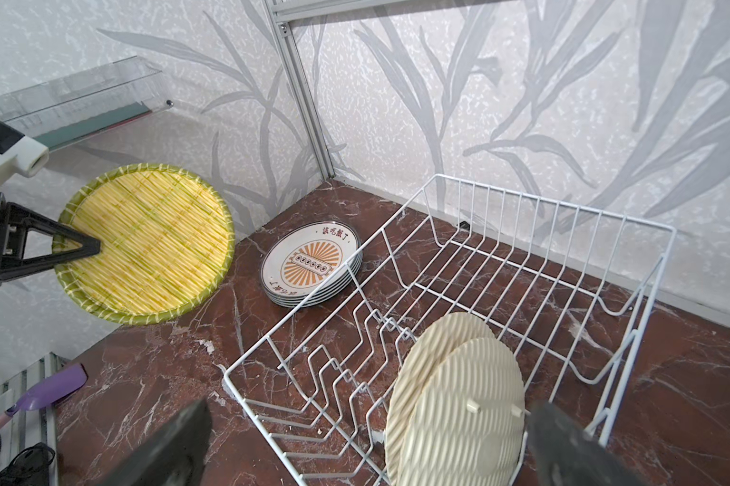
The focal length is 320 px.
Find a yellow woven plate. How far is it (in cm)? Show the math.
Pixel: (159, 220)
Opposite edges: (141, 323), (150, 164)
Size in the image = sqrt((150 - 141)**2 + (323 - 164)**2) = 159 px
True size ~ 17.4 cm
Depth = focal length * true size / size in the image = 320 * 17.4 / 159 = 35.0 cm
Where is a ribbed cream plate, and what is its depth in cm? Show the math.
Pixel: (460, 327)
Opposite edges: (384, 442), (472, 314)
Size in the image = sqrt((472 - 384)**2 + (442 - 314)**2) = 155 px
True size ~ 13.8 cm
Depth = focal length * true size / size in the image = 320 * 13.8 / 155 = 28.5 cm
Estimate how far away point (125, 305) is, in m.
0.348
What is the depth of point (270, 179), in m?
0.865
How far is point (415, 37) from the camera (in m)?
0.540
